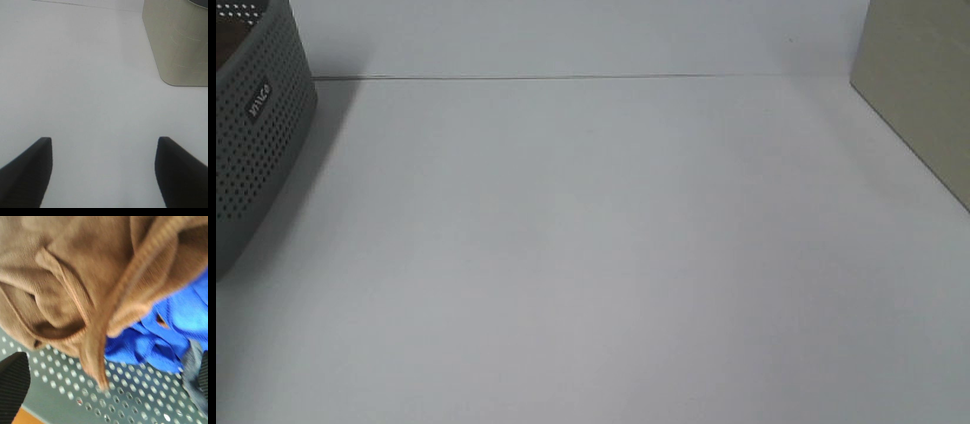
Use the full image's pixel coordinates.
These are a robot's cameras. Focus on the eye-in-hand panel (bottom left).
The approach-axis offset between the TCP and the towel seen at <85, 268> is 0.076 m.
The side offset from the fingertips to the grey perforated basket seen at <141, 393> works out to 0.030 m right.
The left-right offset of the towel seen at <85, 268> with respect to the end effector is 0.023 m left.
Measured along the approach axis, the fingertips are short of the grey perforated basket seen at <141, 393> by 0.082 m.
